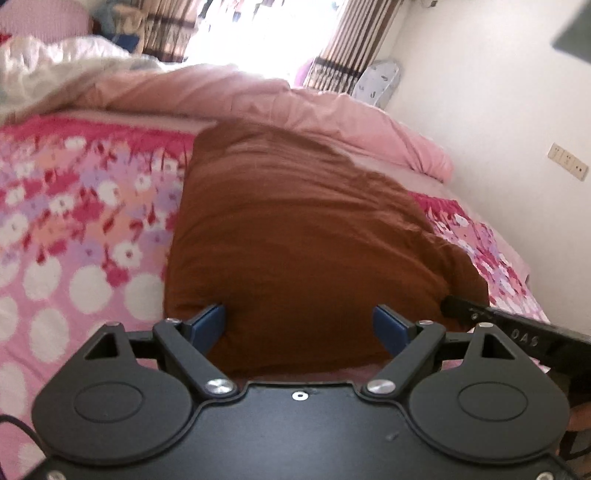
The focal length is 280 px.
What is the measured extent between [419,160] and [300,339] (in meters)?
1.00

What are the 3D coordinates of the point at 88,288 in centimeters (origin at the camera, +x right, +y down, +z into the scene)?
(-18.4, 4.1, 18.1)

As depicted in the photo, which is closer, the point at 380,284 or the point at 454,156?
the point at 380,284

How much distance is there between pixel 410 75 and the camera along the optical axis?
1.96 metres

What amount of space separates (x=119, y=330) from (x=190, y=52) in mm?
2775

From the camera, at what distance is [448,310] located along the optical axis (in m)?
0.19

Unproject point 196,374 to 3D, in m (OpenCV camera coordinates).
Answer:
(-0.028, 0.036, 0.063)

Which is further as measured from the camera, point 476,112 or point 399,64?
point 399,64

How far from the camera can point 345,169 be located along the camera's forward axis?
0.948 feet

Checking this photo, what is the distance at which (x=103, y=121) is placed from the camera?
0.44m

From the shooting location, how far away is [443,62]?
1593 mm

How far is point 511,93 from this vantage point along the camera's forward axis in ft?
3.52

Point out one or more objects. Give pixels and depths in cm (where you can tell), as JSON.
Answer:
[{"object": "bed", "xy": [74, 266], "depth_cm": 18.8}, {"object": "rumpled pink duvet", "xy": [258, 96], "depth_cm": 69.0}, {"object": "wall socket", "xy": [569, 161]}, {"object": "brown garment", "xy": [303, 236], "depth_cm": 17.6}]

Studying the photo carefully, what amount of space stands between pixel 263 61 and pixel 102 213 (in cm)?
273.0

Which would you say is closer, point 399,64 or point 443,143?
point 443,143

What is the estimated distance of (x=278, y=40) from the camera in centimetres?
220.4

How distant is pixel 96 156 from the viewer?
32.5 cm

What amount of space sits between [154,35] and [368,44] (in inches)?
76.91
